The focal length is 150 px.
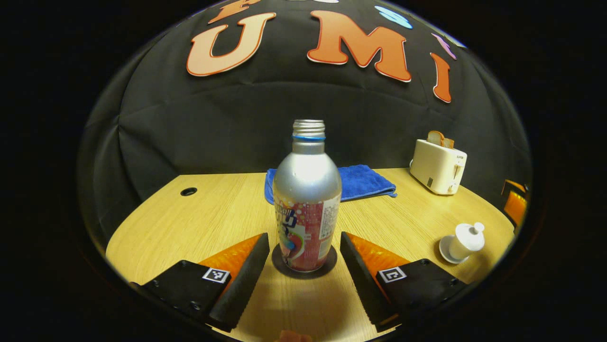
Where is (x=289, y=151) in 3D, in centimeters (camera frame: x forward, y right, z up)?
(38.2, -3.3, 6.5)

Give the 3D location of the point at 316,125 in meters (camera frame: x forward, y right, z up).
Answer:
(0.092, 0.009, 0.035)

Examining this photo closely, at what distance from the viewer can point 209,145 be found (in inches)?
13.51

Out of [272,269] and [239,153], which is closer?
[272,269]

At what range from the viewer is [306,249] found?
113 mm

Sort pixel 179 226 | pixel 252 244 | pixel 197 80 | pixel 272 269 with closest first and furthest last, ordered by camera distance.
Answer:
pixel 252 244, pixel 272 269, pixel 179 226, pixel 197 80

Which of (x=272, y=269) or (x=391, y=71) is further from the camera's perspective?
(x=391, y=71)

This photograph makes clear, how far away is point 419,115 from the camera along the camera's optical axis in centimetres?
35.0

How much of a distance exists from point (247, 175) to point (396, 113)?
46.7cm

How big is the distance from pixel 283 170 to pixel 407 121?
0.46 metres

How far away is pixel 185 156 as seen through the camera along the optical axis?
34.8cm

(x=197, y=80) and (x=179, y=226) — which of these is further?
(x=197, y=80)

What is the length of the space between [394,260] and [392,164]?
450mm

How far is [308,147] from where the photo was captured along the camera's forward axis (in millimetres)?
95

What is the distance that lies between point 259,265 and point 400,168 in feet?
1.77

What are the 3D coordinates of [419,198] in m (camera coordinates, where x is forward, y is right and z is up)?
(0.274, 0.275, -0.067)

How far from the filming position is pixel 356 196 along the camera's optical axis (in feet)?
0.94

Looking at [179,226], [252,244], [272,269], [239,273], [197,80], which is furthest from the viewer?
[197,80]

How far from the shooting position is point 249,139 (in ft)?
1.16

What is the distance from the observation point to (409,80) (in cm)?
28.1

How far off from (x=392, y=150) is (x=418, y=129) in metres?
0.14

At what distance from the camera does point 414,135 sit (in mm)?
390

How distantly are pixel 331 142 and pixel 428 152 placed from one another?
289 millimetres
